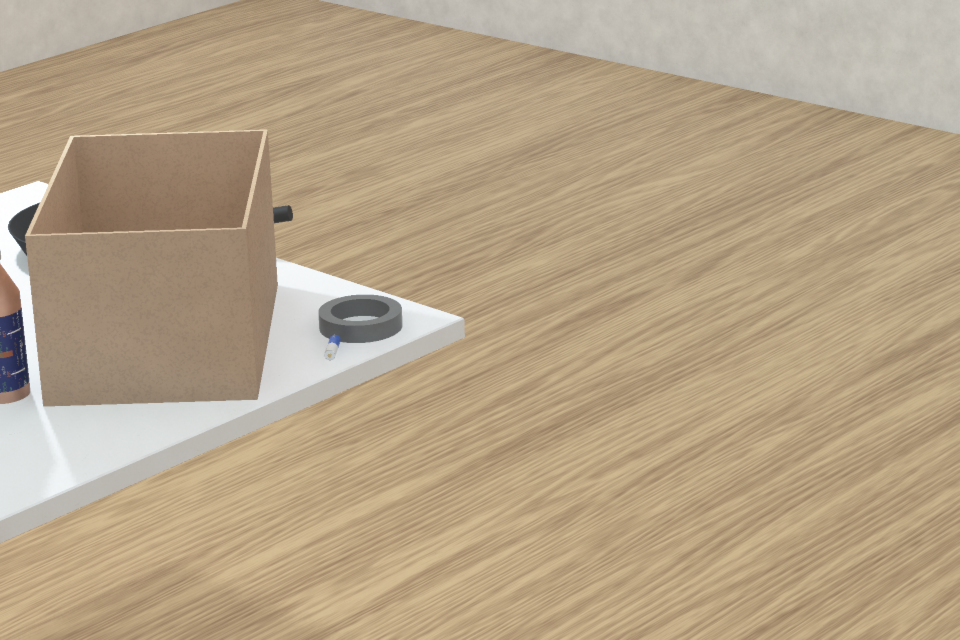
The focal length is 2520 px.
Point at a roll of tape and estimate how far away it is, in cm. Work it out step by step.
Pixel: (360, 308)
Edges: (319, 318), (401, 318)
Span in the image = 401 - 319 = 82 px
True span: about 10.5 cm
Distance from the camera = focal length * true span / span in the image = 2520 * 10.5 / 82 = 322.7 cm
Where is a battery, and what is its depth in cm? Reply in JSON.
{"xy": [332, 347], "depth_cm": 315.8}
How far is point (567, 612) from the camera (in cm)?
418.2
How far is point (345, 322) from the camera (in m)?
3.206
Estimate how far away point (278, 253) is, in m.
5.793
